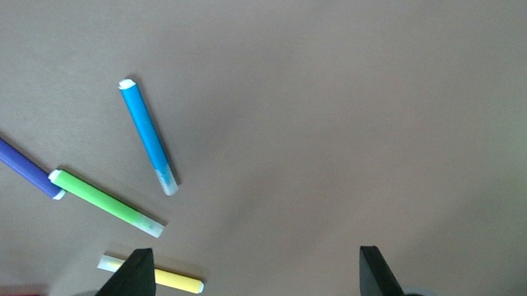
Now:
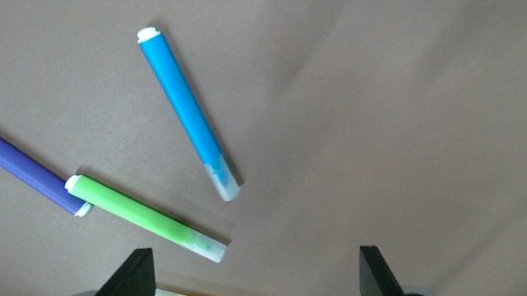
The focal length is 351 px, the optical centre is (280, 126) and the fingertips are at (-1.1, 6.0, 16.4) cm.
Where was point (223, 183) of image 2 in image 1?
[167, 183]
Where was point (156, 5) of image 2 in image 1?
[134, 65]
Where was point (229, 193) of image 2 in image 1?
[171, 190]
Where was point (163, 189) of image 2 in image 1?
[122, 183]
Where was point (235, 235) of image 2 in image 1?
[171, 218]
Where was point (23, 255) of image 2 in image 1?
[2, 225]
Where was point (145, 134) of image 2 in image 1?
[114, 145]
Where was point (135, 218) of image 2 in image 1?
[99, 203]
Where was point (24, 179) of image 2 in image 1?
[16, 169]
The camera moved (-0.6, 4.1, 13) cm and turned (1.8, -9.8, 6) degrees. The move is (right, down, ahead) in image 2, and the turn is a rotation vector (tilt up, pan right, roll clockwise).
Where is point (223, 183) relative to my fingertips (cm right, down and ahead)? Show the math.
Match in image 1: (167, 183)
Lens distortion: small, but there's too little parallax to triangulate reliably
Depth ≈ 25.9 cm
Right of the camera = (x - centre x) · depth / focal length = (223 - 280) · 25.9 / 351 = -4.2 cm
Down from the camera = (y - centre y) · depth / focal length = (183 - 126) · 25.9 / 351 = 4.2 cm
Offset = (right, down, depth) - fingertips = (-4.2, 4.2, 25.9) - (-1.1, 6.0, 16.4) = (-3.1, -1.8, 9.5) cm
Would the fingertips close on that exact spot? no
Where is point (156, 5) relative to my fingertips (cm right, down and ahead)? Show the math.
Match in image 1: (134, 65)
Lens distortion: small
Corrected for the turn = (134, 65) rotated by (-1.8, 9.8, -6) degrees = (196, 91)
Shift in y = 91 - 5 = 86 px
Pixels from centre = 91 - 126 = -35 px
Depth = (focal length · move down - pixels from centre · move ahead) / shift = (351 · 4.1 - (-35) · 13) / 86 = (1439.1 - (-455)) / 86 = 1894.1 / 86 = 22.0 cm
Right of the camera = (x - centre x) · depth / focal length = (156 - 280) · 22.0 / 351 = -7.8 cm
Down from the camera = (y - centre y) · depth / focal length = (5 - 126) · 22.0 / 351 = -7.6 cm
Offset = (right, down, depth) - fingertips = (-7.8, -7.6, 22.0) - (-1.1, 6.0, 16.4) = (-6.7, -13.6, 5.6) cm
Would the fingertips close on that exact spot? no
